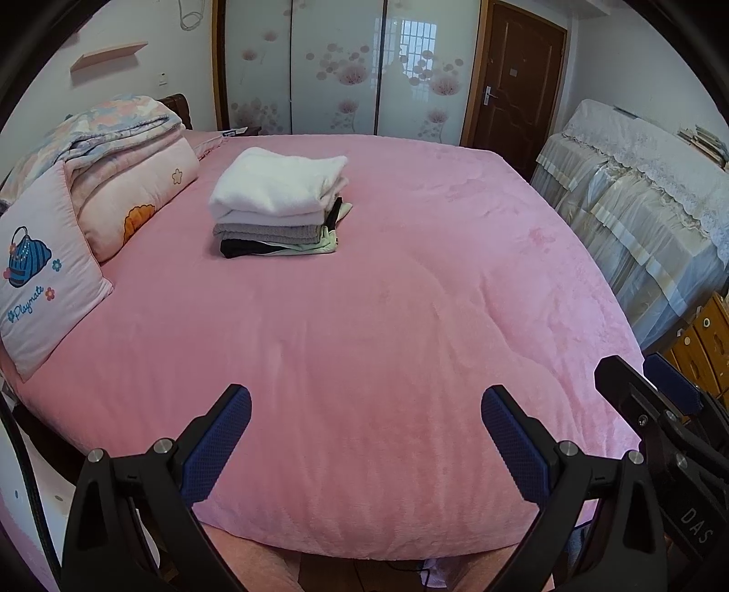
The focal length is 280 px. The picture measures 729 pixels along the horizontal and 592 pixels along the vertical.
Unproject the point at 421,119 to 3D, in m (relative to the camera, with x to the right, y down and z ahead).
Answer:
(0.459, -1.472, 1.785)

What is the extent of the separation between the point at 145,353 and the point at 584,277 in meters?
1.019

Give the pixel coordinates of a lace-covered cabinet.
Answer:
(638, 181)

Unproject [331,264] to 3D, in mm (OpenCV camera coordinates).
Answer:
(-62, -88, 550)

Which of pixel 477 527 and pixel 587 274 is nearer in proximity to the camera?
pixel 477 527

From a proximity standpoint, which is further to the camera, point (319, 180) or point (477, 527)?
point (319, 180)

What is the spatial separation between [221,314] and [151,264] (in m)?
0.317

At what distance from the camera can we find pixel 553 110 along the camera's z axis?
183.7 cm

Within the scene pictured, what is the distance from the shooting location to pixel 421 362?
1.307 feet

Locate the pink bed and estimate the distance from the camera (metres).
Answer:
[387, 342], 0.422 metres

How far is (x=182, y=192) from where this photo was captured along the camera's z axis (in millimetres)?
843

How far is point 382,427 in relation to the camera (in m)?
0.330

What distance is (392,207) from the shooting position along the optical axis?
29.58 inches

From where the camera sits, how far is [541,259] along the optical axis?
61.7 cm

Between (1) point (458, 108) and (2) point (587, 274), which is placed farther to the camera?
(1) point (458, 108)

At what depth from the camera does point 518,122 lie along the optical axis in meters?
2.060

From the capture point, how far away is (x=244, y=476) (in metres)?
0.277

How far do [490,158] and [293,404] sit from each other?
1.524 metres

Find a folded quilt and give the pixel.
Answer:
(114,132)

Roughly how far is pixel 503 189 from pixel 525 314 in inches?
27.96
